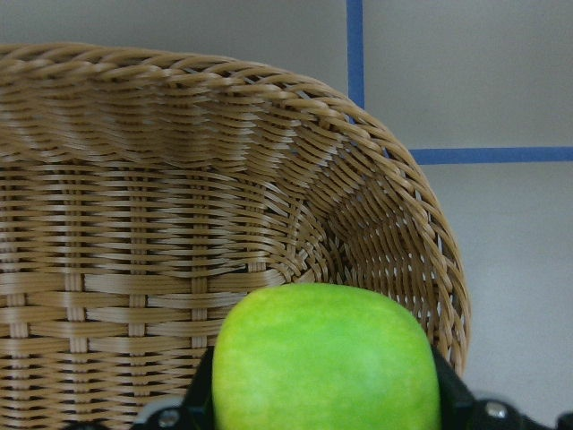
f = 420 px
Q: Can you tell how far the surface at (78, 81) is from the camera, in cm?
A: Looks like 17.5 centimetres.
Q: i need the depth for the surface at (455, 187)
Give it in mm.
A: Close to 269 millimetres.
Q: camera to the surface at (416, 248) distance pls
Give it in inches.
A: Roughly 8.0 inches.
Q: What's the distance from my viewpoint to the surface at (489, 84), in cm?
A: I'd say 26.8 centimetres.
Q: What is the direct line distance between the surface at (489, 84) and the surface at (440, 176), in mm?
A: Straight line: 67 millimetres.
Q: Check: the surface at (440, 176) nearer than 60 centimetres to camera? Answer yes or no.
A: Yes.
